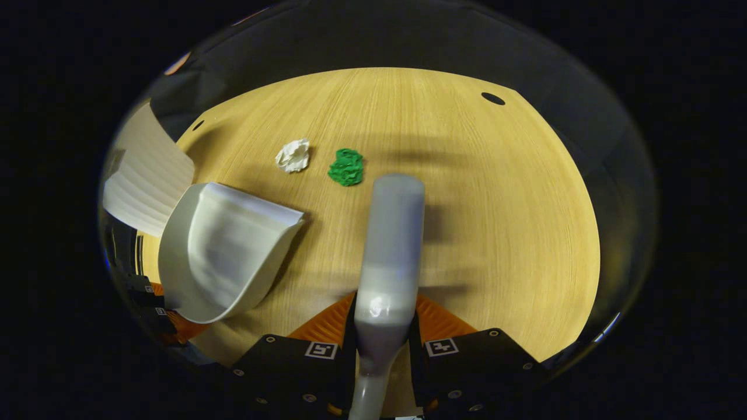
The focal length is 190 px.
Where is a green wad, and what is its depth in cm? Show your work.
Position in the image: (346, 167)
Edges: (332, 163), (363, 172)
Apparent span = √((363 - 332)² + (172 - 163)²) = 32 px
Physical span ≈ 3.2 cm
Depth = focal length · physical span / apparent span = 190 · 3.2 / 32 = 19.0 cm
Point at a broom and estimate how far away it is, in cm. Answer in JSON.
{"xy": [390, 251], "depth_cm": 11.0}
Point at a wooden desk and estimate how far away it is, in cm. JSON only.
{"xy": [495, 192], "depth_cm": 17.2}
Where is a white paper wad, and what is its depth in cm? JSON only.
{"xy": [293, 154], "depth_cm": 18.7}
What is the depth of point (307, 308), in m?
0.155
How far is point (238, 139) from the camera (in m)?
0.249
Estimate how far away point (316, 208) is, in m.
0.186
